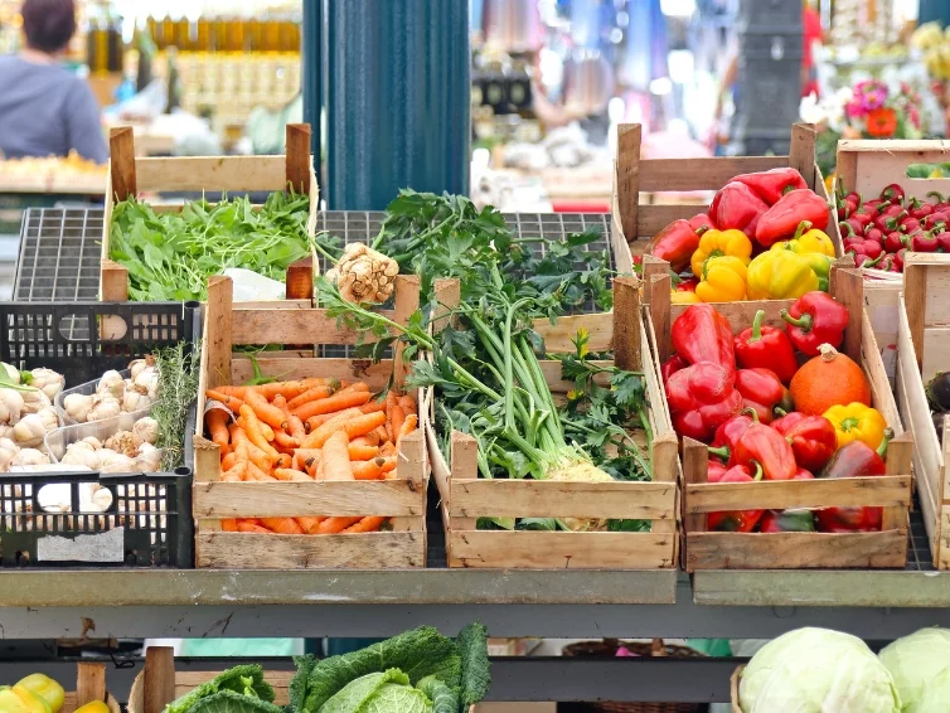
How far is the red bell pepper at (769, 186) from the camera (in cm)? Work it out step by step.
Opposite edges: (730, 182), (797, 170)
Real span: about 16.1 cm
Span in the image = sqrt((797 - 730)^2 + (182 - 170)^2) = 68 px
Focal length: about 1500 px
Depth = focal length * real span / span in the image = 1500 * 16.1 / 68 = 355.1 cm
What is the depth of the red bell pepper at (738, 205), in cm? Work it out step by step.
Opposite edges: (716, 192), (761, 215)
Real span: about 11.6 cm
Span in the image = sqrt((761 - 716)^2 + (215 - 192)^2) = 51 px
Depth = focal length * real span / span in the image = 1500 * 11.6 / 51 = 341.2 cm
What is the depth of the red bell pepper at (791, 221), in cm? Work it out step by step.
Opposite edges: (754, 232), (830, 209)
Real span: about 17.8 cm
Span in the image = sqrt((830 - 754)^2 + (232 - 209)^2) = 79 px
Depth = focal length * real span / span in the image = 1500 * 17.8 / 79 = 338.0 cm
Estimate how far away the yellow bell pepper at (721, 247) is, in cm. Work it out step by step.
Opposite edges: (690, 259), (752, 243)
Real span: about 14.3 cm
Span in the image = sqrt((752 - 690)^2 + (259 - 243)^2) = 64 px
Depth = focal length * real span / span in the image = 1500 * 14.3 / 64 = 335.2 cm
